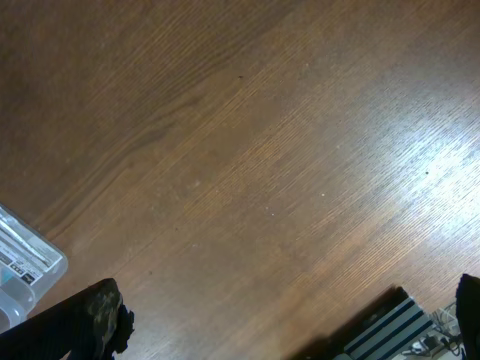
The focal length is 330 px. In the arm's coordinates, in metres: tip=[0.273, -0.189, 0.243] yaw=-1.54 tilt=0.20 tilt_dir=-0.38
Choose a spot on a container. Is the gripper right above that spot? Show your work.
Container: at (12, 263)
Going straight down, the gripper lands at: (259, 153)
Offset right in the image ≈ -0.226 m
Offset up in the image ≈ -0.089 m
Image right, in the arm's axes = (cos(yaw), sin(yaw)) = (cos(-1.54), sin(-1.54)) = (0.031, -1.000)
Image up, in the arm's axes = (-sin(yaw), cos(yaw)) = (1.000, 0.031)
Move = offset right · image right + offset up · image up = -0.226 · (0.031, -1.000) + (-0.089) · (1.000, 0.031) = (-0.096, 0.223) m
Target = tip + move = (0.273, -0.189) + (-0.096, 0.223) = (0.177, 0.034) m
Length of the move = √((-0.096)² + 0.223²) = 0.243 m
Lined up (within 0.02 m)? 0.243 ≥ 0.02, so no
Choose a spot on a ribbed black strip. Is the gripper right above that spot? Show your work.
Ribbed black strip: at (361, 341)
Going straight down, the gripper lands at: (259, 153)
Offset right in the image ≈ 0.122 m
Offset up in the image ≈ -0.231 m
Image right, in the arm's axes = (cos(yaw), sin(yaw)) = (cos(-1.54), sin(-1.54)) = (0.031, -1.000)
Image up, in the arm's axes = (-sin(yaw), cos(yaw)) = (1.000, 0.031)
Move = offset right · image right + offset up · image up = 0.122 · (0.031, -1.000) + (-0.231) · (1.000, 0.031) = (-0.227, -0.129) m
Target = tip + move = (0.273, -0.189) + (-0.227, -0.129) = (0.046, -0.318) m
Length of the move = √((-0.227)² + (-0.129)²) = 0.261 m
Lined up (within 0.02 m)? 0.261 ≥ 0.02, so no
